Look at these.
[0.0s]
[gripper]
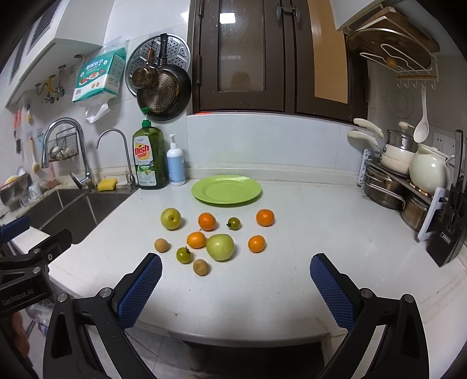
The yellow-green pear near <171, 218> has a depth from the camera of 38 cm.
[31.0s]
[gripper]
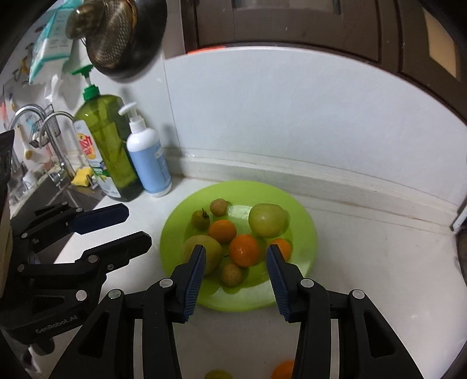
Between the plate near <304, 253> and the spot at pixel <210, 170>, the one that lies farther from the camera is the spot at pixel <210, 170>.
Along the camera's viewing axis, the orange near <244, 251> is 20 cm out.
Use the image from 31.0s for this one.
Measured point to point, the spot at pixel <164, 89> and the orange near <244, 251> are 30 cm apart.
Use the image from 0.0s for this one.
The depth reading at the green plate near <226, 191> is 58 cm.
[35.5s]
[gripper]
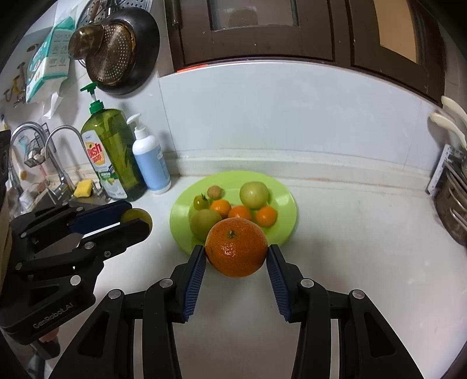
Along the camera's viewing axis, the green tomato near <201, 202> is 31 cm out.
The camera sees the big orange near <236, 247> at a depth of 10 cm.
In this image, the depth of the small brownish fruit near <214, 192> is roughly 33 cm.
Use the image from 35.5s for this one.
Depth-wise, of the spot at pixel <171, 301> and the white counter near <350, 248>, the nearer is the spot at pixel <171, 301>.
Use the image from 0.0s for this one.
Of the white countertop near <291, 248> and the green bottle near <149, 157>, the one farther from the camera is the green bottle.
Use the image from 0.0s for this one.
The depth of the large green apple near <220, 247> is 30 cm.
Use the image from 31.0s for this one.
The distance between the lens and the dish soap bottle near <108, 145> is 24 cm.
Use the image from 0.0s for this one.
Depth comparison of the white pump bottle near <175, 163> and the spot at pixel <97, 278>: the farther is the white pump bottle near <175, 163>.
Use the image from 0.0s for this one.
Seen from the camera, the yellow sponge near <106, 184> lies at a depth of 64 cm.
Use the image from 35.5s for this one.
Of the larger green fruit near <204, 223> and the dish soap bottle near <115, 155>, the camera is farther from the dish soap bottle.
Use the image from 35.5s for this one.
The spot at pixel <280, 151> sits 36 cm from the camera.
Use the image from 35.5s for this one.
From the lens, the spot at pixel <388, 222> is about 26 cm away.
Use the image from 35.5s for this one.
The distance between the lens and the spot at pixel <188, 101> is 32 cm.
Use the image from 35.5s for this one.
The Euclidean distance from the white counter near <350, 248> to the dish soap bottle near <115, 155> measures 46 cm.
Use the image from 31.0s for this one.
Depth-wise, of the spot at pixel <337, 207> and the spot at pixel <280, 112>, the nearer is the spot at pixel <280, 112>.
